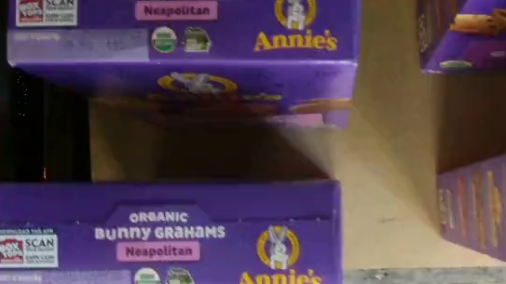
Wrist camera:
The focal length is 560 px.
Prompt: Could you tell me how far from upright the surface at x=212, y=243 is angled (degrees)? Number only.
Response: 89

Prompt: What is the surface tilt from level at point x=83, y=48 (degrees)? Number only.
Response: 3

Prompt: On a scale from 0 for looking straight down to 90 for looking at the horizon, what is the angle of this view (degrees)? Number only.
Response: 10

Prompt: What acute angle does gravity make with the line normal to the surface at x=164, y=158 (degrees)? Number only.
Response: 0

